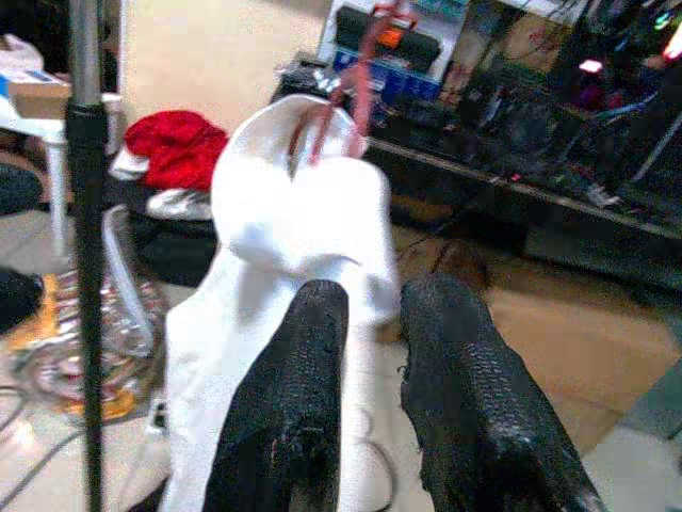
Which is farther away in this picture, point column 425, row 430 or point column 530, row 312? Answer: point column 530, row 312
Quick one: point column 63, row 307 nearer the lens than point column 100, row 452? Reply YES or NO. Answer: NO
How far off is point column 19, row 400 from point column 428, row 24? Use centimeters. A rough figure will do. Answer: approximately 129 cm
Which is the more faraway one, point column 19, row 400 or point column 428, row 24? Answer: point column 428, row 24
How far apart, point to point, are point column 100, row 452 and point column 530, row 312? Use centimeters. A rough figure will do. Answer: approximately 83 cm
